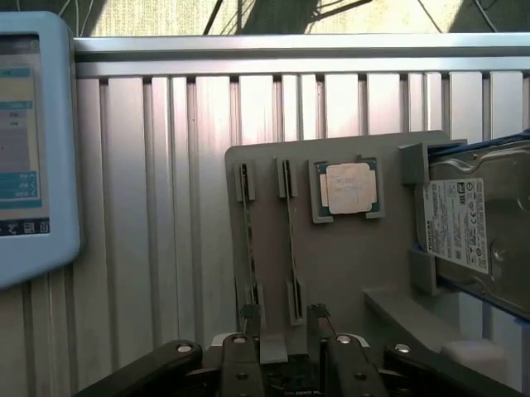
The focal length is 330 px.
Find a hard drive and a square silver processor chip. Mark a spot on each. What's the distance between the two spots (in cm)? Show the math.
Hard drive: at (472, 223), depth: about 21.6 cm
Square silver processor chip: at (351, 188), depth: about 28.4 cm
Gap in the image plane: about 6.9 cm
Depth gap = 28.4 - 21.6 = 6.8 cm
Distance = sqrt(gap in the image plane^2 + depth gap^2) = sqrt(6.9^2 + 6.8^2) = 9.7 cm
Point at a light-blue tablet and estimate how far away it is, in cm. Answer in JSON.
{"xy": [29, 141], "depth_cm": 26.6}
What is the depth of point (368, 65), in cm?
30.3
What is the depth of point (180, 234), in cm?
30.1
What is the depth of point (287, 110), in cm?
30.3
